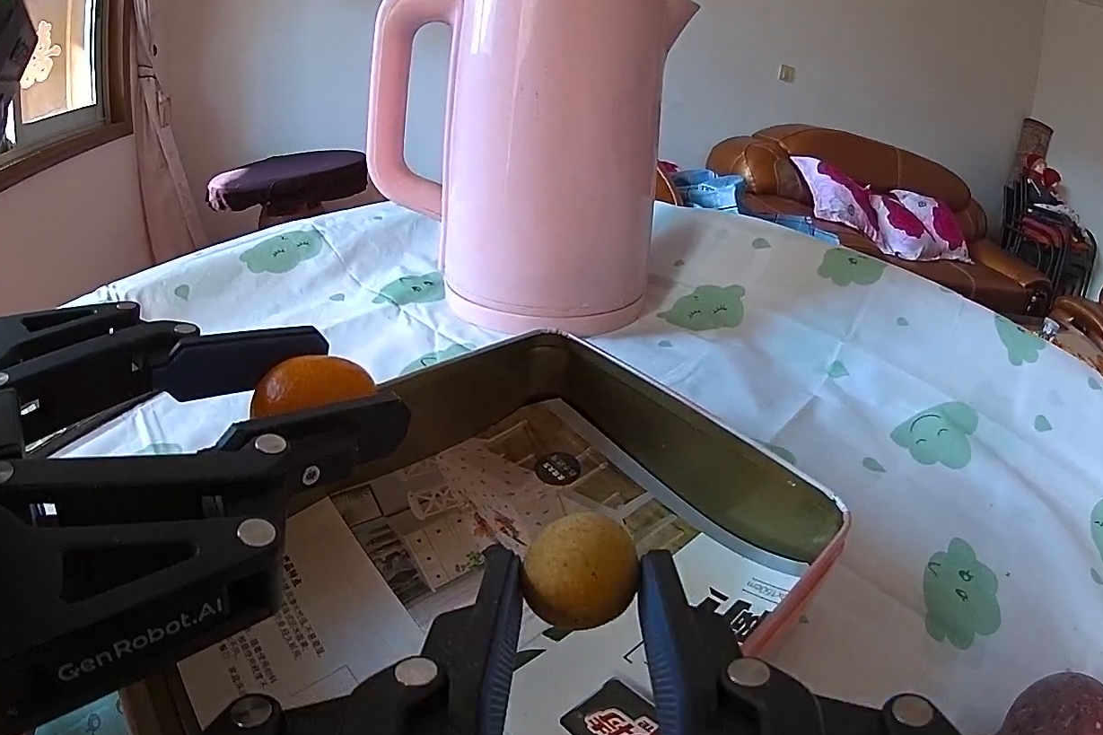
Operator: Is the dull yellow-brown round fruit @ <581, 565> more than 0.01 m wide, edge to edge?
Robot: Yep
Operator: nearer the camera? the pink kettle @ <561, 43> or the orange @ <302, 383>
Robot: The orange
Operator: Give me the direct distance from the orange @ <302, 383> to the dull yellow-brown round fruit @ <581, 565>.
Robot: Approximately 0.089 m
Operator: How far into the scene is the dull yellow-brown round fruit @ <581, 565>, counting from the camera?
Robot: Approximately 0.110 m
